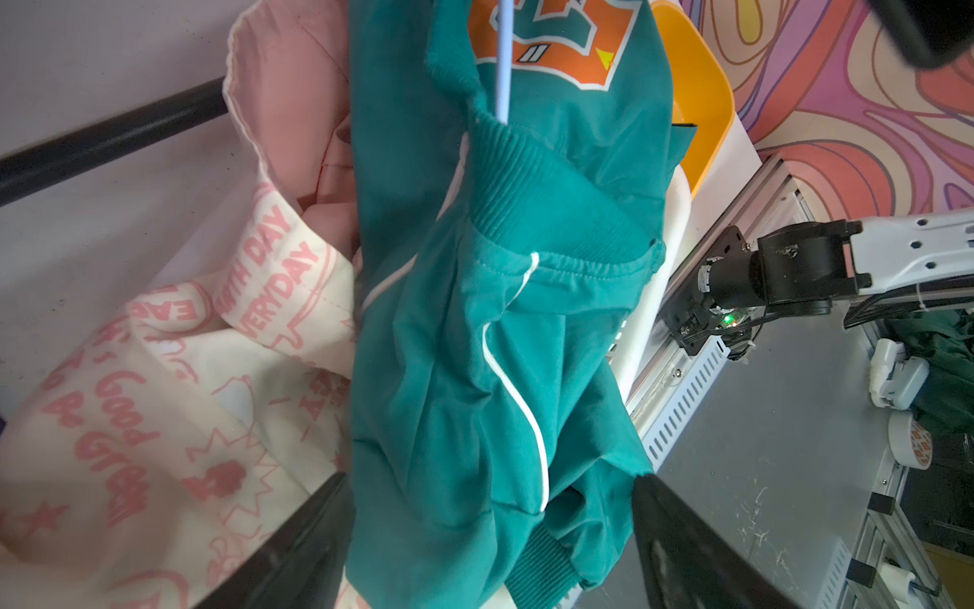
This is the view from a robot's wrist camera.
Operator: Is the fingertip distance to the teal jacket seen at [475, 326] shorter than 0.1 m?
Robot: yes
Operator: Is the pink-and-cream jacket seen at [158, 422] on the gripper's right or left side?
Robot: left
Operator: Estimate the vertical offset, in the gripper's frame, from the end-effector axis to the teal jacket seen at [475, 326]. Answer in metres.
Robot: up 0.031
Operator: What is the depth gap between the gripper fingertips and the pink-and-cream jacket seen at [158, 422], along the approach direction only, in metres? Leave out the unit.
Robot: 0.022
